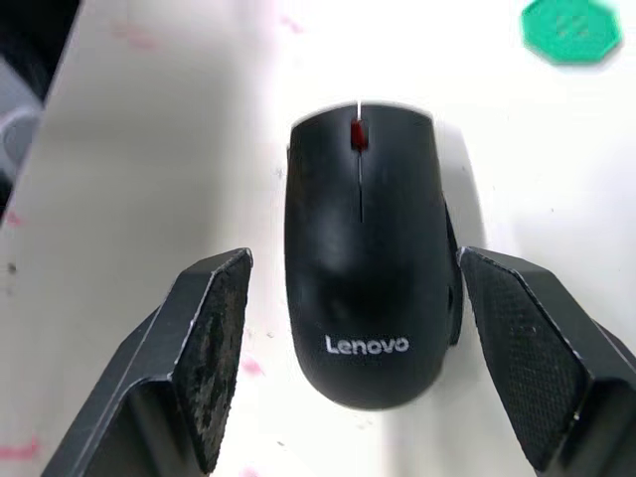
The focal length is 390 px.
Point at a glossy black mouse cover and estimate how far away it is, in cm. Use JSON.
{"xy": [374, 280], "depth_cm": 11.8}
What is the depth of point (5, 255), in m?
0.164
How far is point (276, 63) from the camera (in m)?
0.195
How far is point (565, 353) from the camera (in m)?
0.061
